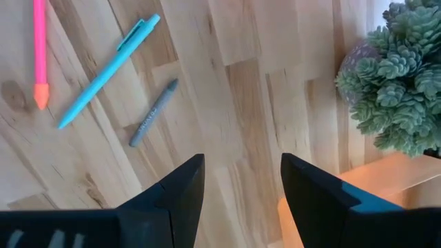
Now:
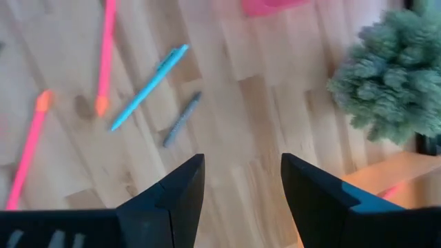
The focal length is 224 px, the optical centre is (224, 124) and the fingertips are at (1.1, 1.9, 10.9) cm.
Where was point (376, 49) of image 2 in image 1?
[411, 40]
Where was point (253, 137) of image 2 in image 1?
[241, 134]
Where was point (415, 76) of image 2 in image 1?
out of view
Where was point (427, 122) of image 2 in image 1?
out of view
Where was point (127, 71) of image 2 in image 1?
[76, 50]
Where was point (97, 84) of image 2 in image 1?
[33, 66]
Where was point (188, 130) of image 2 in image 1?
[160, 126]
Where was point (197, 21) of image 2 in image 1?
out of view
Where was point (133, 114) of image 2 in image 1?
[89, 106]
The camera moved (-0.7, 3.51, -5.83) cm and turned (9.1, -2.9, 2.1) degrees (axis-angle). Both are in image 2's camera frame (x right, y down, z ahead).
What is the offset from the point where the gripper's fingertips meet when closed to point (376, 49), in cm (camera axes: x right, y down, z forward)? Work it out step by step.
In image 1: (411, 40)
Lens distortion: small
Without the rotation = (411, 40) rotated by (-9.1, 2.9, -2.1) degrees = (419, 69)
Parallax in x = 419 - 376 = 43 px
Pixels from centre = 419 - 224 = 195 px
Depth = (focal length · move right - pixels from centre · move ahead) / parallax = (224 · (-0.7) - 195 · (-5.83)) / 43 = (-156.8 - (-1136.85)) / 43 = 980.05 / 43 = 22.8 cm
Right of the camera ≈ 15.6 cm
Down from the camera ≈ -7.7 cm
From the fingertips = (right, down, depth) - fingertips = (15.6, -7.7, 22.8) - (1.1, 1.9, 10.9) = (14.5, -9.6, 11.9) cm
Between the fingers? no
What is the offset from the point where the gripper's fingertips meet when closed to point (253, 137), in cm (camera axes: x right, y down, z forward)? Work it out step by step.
In image 1: (241, 134)
Lens distortion: small
Without the rotation = (241, 134) rotated by (-9.1, 2.9, -2.1) degrees = (254, 169)
Parallax in y = 169 - 137 = 32 px
Pixels from centre = 169 - 124 = 45 px
Depth = (focal length · move down - pixels from centre · move ahead) / parallax = (224 · 3.51 - 45 · (-5.83)) / 32 = (786.24 - (-262.35)) / 32 = 1048.59 / 32 = 32.8 cm
Right of the camera = (x - centre x) · depth / focal length = (253 - 224) · 32.8 / 224 = 4.2 cm
Down from the camera = (y - centre y) · depth / focal length = (137 - 124) · 32.8 / 224 = 1.9 cm
From the fingertips = (right, down, depth) - fingertips = (4.2, 1.9, 32.8) - (1.1, 1.9, 10.9) = (3.1, 0.0, 21.9) cm
Between the fingers? no
